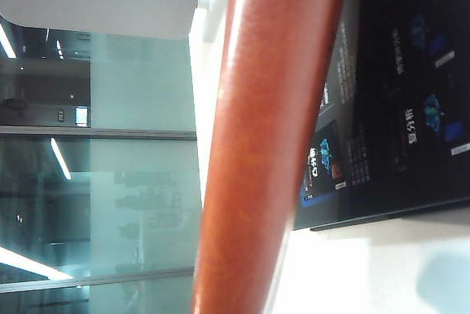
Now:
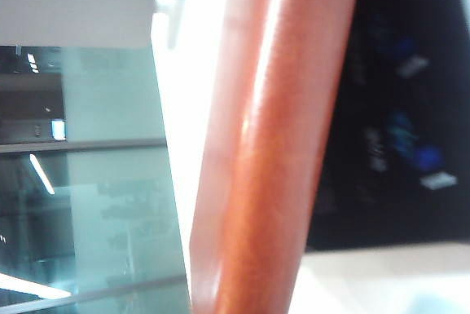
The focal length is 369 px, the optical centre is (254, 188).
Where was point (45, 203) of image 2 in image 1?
[62, 187]
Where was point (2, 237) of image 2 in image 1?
[18, 217]
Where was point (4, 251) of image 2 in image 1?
[19, 231]
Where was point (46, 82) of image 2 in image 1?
[72, 69]
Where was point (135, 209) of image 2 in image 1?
[149, 200]
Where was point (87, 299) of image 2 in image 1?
[94, 284]
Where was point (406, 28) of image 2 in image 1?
[442, 28]
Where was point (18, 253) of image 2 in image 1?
[32, 234]
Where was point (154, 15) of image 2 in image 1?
[195, 9]
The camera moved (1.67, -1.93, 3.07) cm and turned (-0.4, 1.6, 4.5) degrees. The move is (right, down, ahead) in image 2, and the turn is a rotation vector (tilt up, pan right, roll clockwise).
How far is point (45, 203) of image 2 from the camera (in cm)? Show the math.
Same point in image 1: (62, 187)
Lens distortion: small
Without the rotation = (62, 187) rotated by (0.4, -1.6, -4.5) degrees = (49, 200)
Disparity in x = 49 - 45 = 4 px, too small to triangulate
Depth ≈ 276.0 cm
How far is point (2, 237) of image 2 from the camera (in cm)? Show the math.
Same point in image 1: (18, 217)
Lens distortion: small
Without the rotation = (18, 217) rotated by (0.4, -1.6, -4.5) degrees = (6, 234)
Disparity in x = 6 - 2 = 4 px, too small to triangulate
Depth ≈ 268.4 cm
